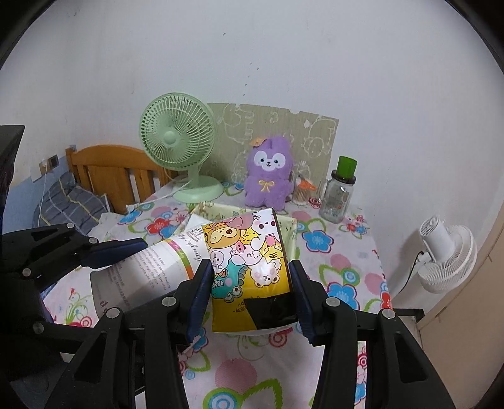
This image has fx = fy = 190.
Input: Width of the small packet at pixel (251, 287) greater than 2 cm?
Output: Yes
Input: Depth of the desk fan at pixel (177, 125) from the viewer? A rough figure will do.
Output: 40 cm from the camera.
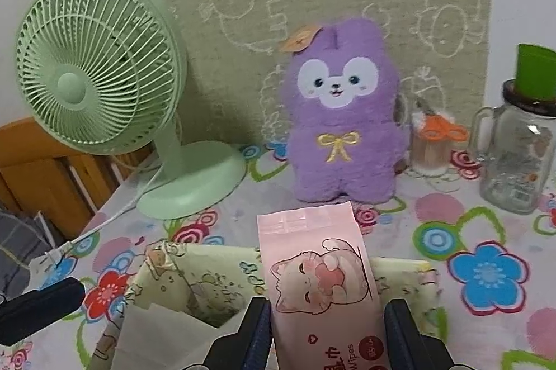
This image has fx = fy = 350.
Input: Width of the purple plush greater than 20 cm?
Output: No
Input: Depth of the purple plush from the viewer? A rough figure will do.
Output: 37 cm from the camera.
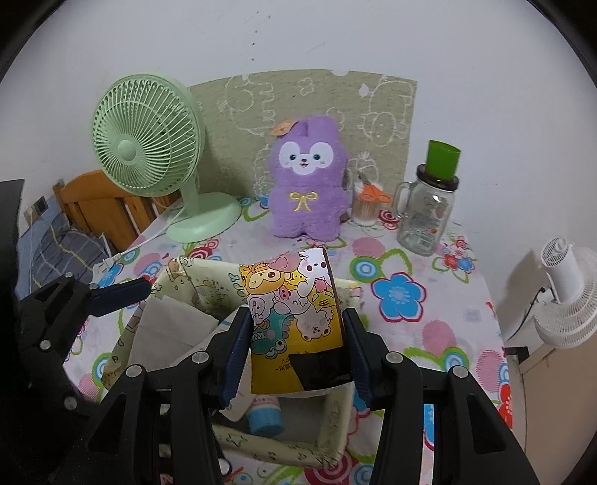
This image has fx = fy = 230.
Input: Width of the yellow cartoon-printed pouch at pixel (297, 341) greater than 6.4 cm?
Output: No
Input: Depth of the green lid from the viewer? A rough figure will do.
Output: 26 cm from the camera.
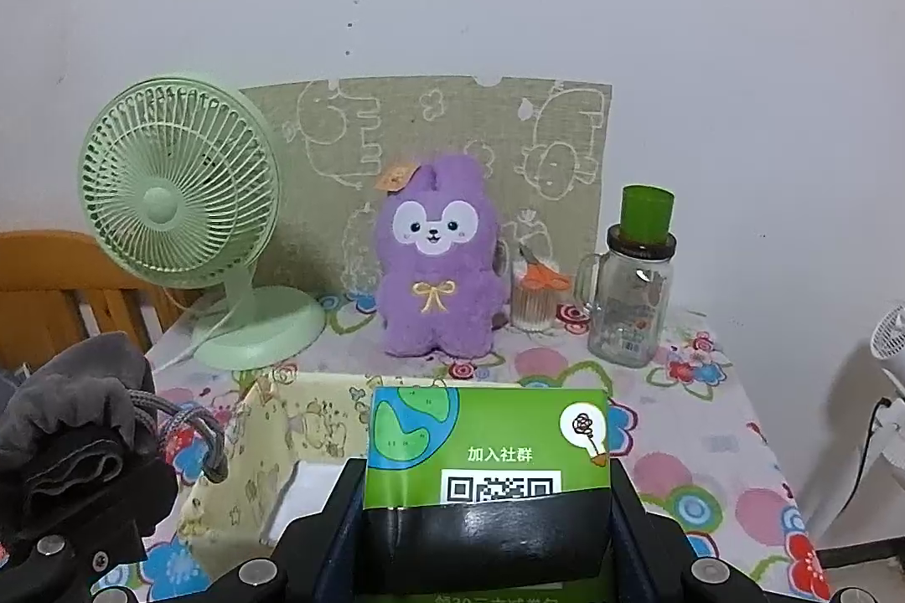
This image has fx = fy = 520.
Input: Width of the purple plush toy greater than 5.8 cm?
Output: Yes
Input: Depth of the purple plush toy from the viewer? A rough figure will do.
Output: 53 cm from the camera.
